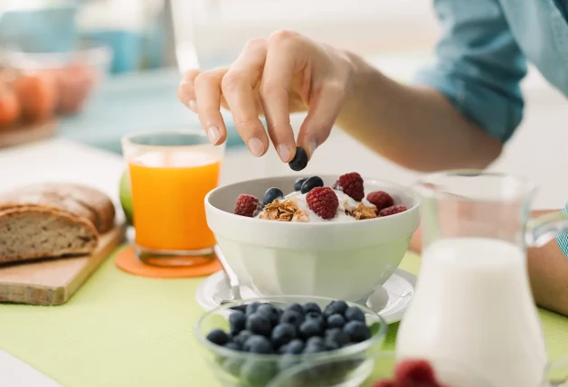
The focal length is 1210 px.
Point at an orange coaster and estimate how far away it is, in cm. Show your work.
Pixel: (162, 272)
Endpoints: (115, 262), (221, 269)
Apparent size = √((221 − 115)² + (269 − 262)²) = 106 px
Actual size ≈ 7.9 cm
Distance from the camera = focal length × actual size / apparent size = 1210 × 7.9 / 106 = 90.2 cm
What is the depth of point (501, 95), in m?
1.225
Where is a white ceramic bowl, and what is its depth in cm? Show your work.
Pixel: (310, 244)
Endpoints: (216, 237), (404, 250)
Apparent size = √((404 − 216)² + (250 − 237)²) = 188 px
Actual size ≈ 11.8 cm
Distance from the camera = focal length × actual size / apparent size = 1210 × 11.8 / 188 = 75.9 cm
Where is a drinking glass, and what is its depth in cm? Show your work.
Pixel: (171, 193)
Endpoints: (169, 130), (175, 264)
Apparent size = √((175 − 169)² + (264 − 130)²) = 134 px
Actual size ≈ 10.2 cm
Distance from the camera = focal length × actual size / apparent size = 1210 × 10.2 / 134 = 92.1 cm
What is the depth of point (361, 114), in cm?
110.5
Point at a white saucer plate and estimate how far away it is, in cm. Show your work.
Pixel: (378, 299)
Endpoints: (195, 290), (412, 296)
Apparent size = √((412 − 195)² + (296 − 290)²) = 217 px
Actual size ≈ 14.5 cm
Distance from the camera = focal length × actual size / apparent size = 1210 × 14.5 / 217 = 80.9 cm
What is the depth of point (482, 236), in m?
0.650
